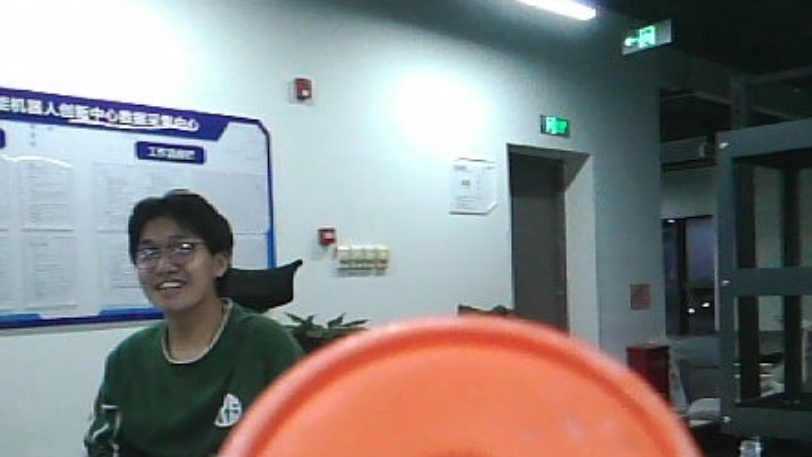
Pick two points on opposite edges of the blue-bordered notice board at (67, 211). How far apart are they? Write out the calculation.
True size ≈ 86.4 cm
Edges: (67, 96), (67, 322)
Size in the image = 322 − 96 = 226 px
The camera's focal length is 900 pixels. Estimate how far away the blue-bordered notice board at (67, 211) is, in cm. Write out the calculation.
Depth = focal length × true size ÷ size in the image = 900 × 86.4 ÷ 226 = 344.1 cm
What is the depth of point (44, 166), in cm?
339.3
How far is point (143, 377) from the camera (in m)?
1.873
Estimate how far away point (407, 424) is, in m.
0.089
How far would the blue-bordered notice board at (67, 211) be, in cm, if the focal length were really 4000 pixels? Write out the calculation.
Depth = focal length × true size ÷ size in the image = 4000 × 86.4 ÷ 226 = 1529.2 cm
